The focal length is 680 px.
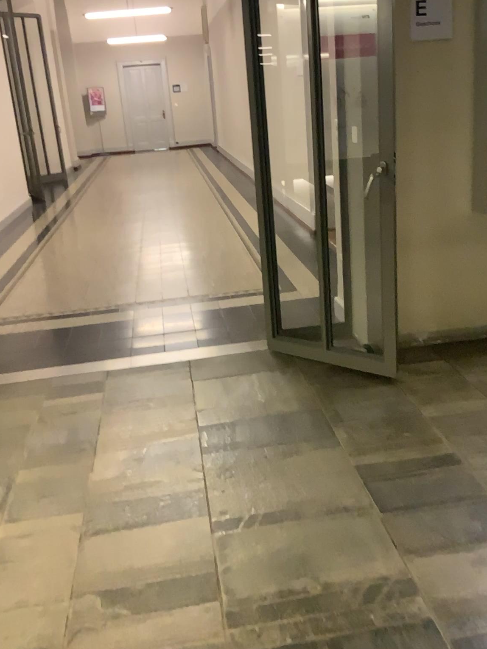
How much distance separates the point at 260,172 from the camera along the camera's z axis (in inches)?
139

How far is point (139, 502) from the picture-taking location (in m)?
2.60

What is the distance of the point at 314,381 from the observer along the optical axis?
11.5 ft

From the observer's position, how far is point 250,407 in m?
3.29

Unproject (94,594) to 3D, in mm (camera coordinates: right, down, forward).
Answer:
(-459, 836, 2143)

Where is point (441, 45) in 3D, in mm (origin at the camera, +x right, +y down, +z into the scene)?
(984, -1390, 3305)

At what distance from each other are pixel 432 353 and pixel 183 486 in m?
1.74

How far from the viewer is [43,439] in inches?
124

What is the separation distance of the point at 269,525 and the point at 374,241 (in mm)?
1716

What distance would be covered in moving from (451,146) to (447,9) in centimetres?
66

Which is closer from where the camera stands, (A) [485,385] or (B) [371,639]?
(B) [371,639]

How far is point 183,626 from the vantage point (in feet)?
6.52

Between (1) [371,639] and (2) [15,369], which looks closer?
(1) [371,639]

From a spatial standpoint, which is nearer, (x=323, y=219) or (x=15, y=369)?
(x=323, y=219)

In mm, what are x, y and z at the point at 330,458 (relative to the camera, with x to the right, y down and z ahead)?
(355, 547, 2791)

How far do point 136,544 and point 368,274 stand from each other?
75.6 inches

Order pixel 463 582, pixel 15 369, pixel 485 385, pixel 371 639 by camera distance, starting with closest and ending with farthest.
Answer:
pixel 371 639 → pixel 463 582 → pixel 485 385 → pixel 15 369

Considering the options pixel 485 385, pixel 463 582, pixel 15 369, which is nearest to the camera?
pixel 463 582

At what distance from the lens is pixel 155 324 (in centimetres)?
455

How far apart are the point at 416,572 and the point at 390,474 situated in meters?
0.56

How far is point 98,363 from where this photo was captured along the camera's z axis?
13.0 ft

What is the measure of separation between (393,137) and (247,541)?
7.03 feet

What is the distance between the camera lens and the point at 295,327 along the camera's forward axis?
4.08 m
